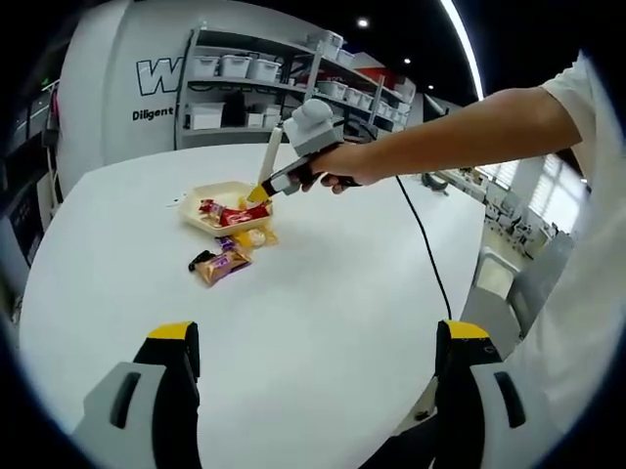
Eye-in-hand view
The camera is separated from the spot at pixel (326,62) by 2069 mm.
The estimated distance from the spot at pixel (174,211) to the spot at pixel (211,150) is 594 mm.
The spot at pixel (210,343) sits 194 mm from the camera.
The distance separating the spot at pixel (352,62) and the spot at pixel (326,62) is roughly 1302 mm.
